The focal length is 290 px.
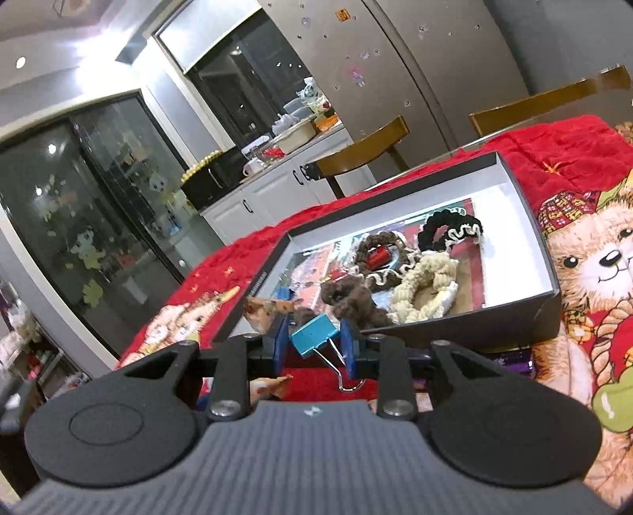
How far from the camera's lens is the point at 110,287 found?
1.52 metres

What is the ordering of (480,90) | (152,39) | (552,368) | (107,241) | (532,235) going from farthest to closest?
1. (152,39)
2. (107,241)
3. (480,90)
4. (532,235)
5. (552,368)

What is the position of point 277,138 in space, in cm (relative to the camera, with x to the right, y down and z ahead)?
(-22.3, -73.9, 181.0)

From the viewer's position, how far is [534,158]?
0.879 ft

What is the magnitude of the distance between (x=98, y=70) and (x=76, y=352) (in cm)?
217.7

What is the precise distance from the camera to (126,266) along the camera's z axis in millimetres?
1676

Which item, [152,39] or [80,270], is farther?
[152,39]

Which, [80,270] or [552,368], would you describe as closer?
[552,368]

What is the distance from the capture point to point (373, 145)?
104.5 centimetres

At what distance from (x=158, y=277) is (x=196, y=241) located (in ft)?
1.63

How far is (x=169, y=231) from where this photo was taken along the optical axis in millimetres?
2090

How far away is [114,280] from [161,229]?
1.922ft

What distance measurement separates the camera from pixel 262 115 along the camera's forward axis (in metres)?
2.17

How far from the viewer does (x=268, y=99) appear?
6.814 feet

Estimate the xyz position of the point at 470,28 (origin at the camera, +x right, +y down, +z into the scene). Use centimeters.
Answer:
(69.5, -98.6, 87.5)

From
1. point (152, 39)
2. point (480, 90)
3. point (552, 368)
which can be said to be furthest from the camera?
point (152, 39)

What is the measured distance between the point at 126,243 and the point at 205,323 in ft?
5.52

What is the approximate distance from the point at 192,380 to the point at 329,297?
0.17 m

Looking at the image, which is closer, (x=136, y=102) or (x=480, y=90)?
(x=480, y=90)

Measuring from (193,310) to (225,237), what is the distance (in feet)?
5.97

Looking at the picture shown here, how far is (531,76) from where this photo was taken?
90.3 centimetres

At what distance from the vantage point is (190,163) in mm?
2372

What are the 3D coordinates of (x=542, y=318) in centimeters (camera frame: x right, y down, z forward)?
(12.7, 3.6, 12.3)
